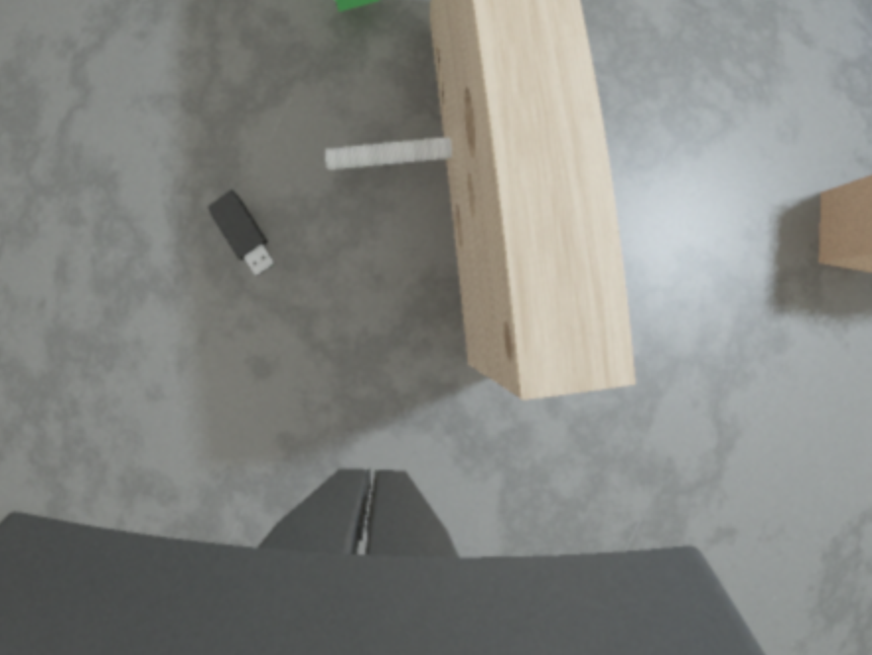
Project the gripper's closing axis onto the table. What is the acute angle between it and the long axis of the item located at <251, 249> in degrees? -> 55°
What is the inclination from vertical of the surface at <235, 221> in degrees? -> 89°
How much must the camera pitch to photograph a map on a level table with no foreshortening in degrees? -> 3°
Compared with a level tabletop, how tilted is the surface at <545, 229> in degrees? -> 0°
